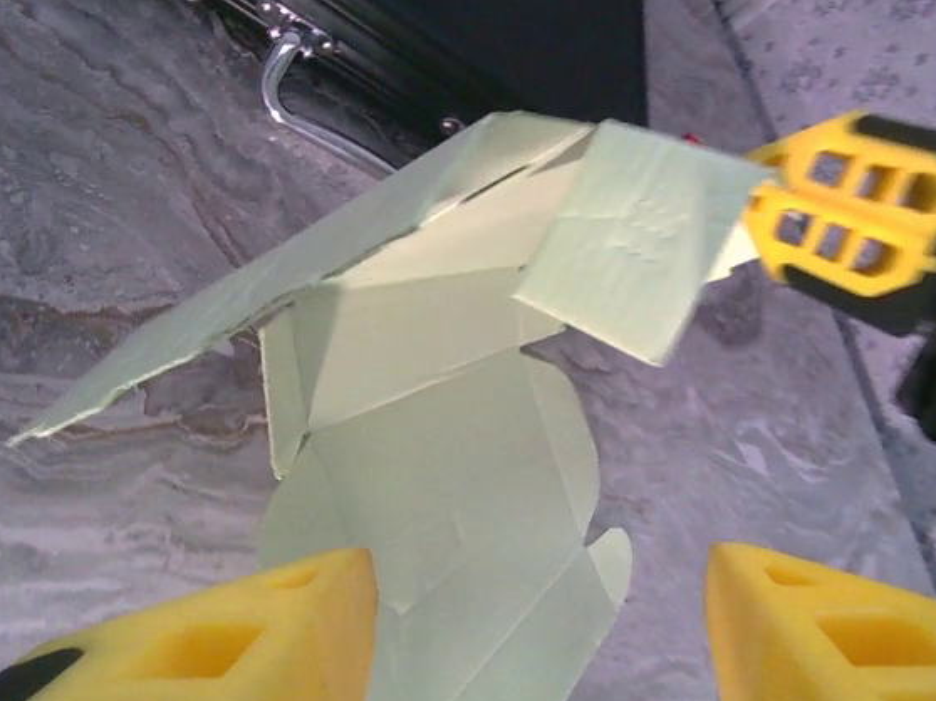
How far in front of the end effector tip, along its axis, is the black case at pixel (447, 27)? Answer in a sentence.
Along the tool axis, the black case sits beyond the tool tip by 0.262 meters.

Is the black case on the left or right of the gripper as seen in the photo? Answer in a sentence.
With respect to the fingers, the black case is located on the left.

